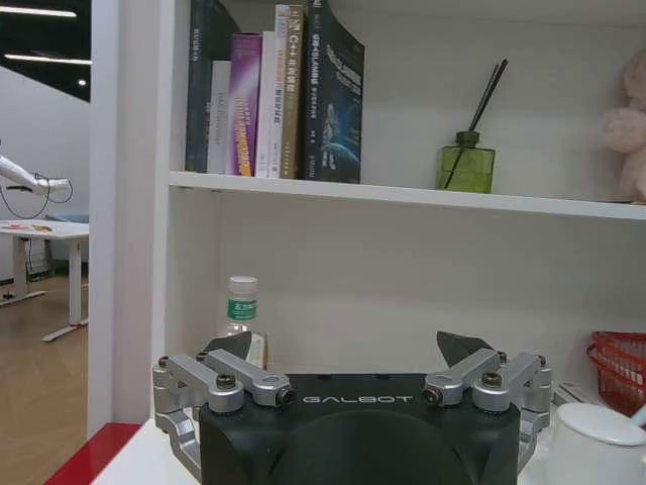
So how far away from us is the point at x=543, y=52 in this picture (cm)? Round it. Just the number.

70

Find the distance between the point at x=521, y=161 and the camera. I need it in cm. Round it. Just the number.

72

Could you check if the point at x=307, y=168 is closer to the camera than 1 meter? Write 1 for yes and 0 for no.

1

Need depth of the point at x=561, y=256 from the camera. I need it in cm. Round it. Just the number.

74

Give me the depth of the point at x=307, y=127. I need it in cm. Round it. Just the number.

55

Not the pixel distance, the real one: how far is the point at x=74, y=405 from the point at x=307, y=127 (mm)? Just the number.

2048

